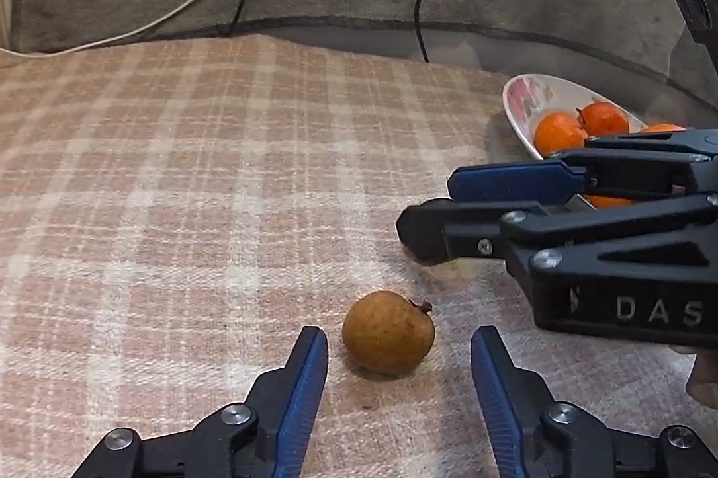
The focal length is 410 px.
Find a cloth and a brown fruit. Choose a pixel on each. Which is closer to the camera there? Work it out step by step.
Cloth: pixel (156, 203), depth ≈ 15.1 cm
Brown fruit: pixel (387, 331), depth ≈ 11.9 cm
Comparison: 11.9 < 15.1
Answer: brown fruit
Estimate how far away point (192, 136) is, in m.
0.18
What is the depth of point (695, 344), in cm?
6.9
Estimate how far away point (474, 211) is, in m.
0.13
